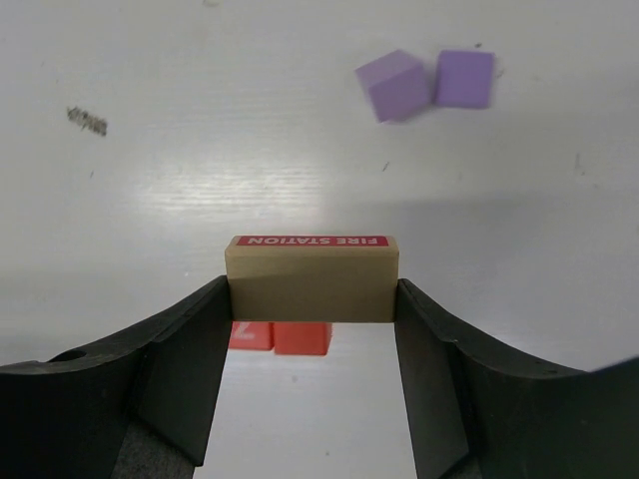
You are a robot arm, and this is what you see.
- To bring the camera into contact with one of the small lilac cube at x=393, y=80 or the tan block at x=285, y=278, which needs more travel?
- The small lilac cube
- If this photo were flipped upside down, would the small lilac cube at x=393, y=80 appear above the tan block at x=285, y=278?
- No
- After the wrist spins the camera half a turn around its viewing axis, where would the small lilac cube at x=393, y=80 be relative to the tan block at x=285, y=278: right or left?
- Left
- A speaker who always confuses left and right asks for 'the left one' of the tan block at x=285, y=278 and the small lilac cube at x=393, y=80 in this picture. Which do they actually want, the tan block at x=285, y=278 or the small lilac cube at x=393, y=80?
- The small lilac cube
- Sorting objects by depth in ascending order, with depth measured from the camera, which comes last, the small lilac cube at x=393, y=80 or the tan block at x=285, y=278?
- The small lilac cube
